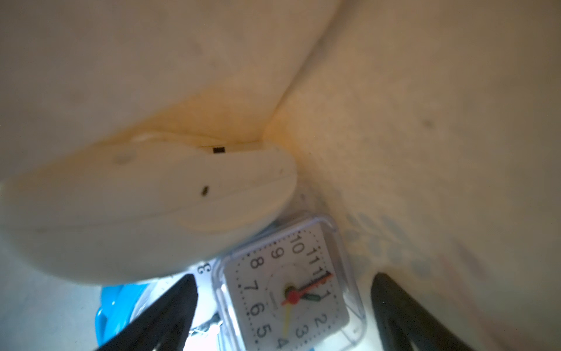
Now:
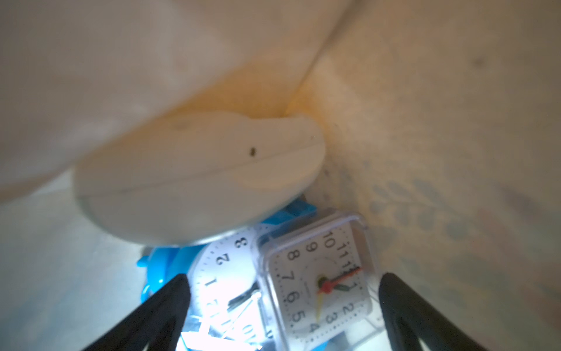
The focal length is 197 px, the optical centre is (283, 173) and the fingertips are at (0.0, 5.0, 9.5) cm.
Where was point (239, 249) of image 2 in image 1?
[201, 275]
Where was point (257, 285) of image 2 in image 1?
[219, 315]
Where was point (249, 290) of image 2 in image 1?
[207, 323]
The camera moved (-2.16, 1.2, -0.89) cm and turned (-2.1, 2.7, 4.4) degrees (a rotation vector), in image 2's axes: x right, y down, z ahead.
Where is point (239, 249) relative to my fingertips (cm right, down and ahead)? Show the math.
Same point in image 1: (201, 275)
Lens distortion: small
With the camera's turn undone = (201, 275) rotated by (2.1, -2.7, -4.4) degrees = (199, 274)
Shift in x = 199 - 239 = -40 px
Pixels from centre = 199 - 283 = -84 px
Depth = (focal length * move right - pixels from centre * move ahead) / shift = (197 * (-2.16) - (-84) * (-0.89)) / (-40) = (-425.52 - 74.76) / (-40) = -500.28 / (-40) = 12.5 cm
Right of the camera ≈ -2.8 cm
Down from the camera ≈ 4.6 cm
From the fingertips = (right, down, depth) - fingertips = (-2.8, 4.6, 12.5) - (0.0, 5.0, 9.5) = (-2.8, -0.4, 3.0) cm
Between the fingers? no
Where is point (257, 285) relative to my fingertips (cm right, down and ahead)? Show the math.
Same point in image 1: (219, 315)
Lens distortion: small
With the camera's turn undone = (219, 315) rotated by (2.1, -2.7, -4.4) degrees = (221, 311)
Shift in x = 221 - 257 = -36 px
Pixels from centre = 221 - 283 = -62 px
Depth = (focal length * move right - pixels from centre * move ahead) / shift = (197 * (-2.16) - (-62) * (-0.89)) / (-36) = (-425.52 - 55.18) / (-36) = -480.7 / (-36) = 13.4 cm
Right of the camera ≈ -1.7 cm
Down from the camera ≈ 7.1 cm
From the fingertips = (right, down, depth) - fingertips = (-1.7, 7.1, 13.4) - (0.0, 5.0, 9.5) = (-1.7, 2.1, 3.9) cm
Between the fingers? no
